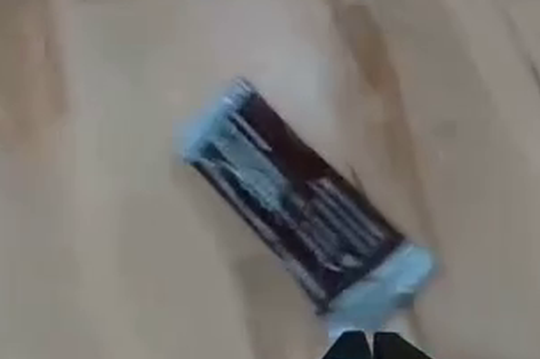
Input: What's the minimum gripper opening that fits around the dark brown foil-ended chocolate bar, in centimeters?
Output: 2.9 cm
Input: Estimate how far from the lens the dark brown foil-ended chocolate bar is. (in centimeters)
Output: 15.6 cm
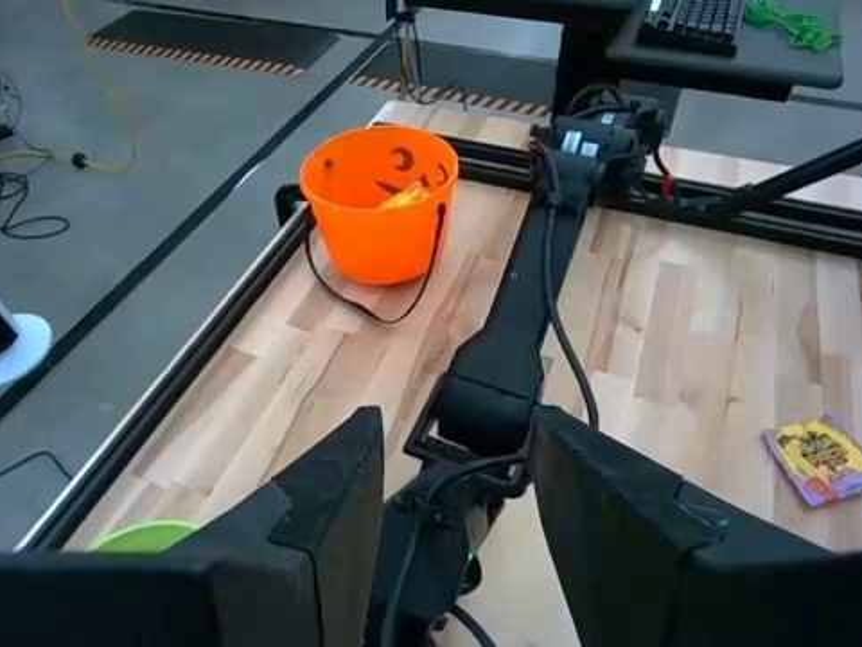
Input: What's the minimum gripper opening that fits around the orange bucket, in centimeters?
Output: 15.2 cm
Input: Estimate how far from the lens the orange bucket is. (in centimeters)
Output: 74.7 cm
